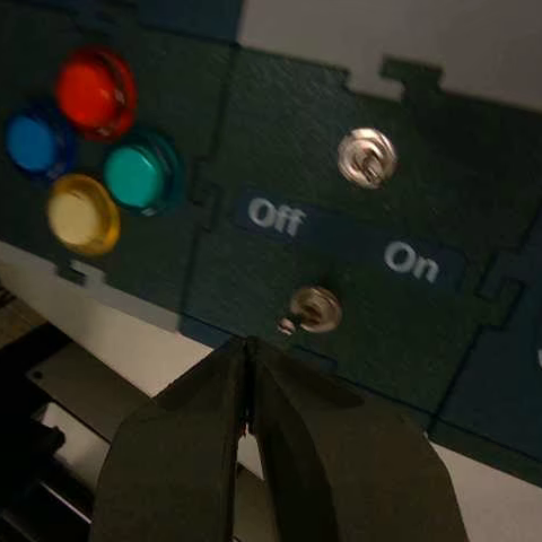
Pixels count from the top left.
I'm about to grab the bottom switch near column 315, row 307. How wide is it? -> Somewhere near 0.7 in.
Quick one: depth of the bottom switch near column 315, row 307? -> That's 6.6 in.
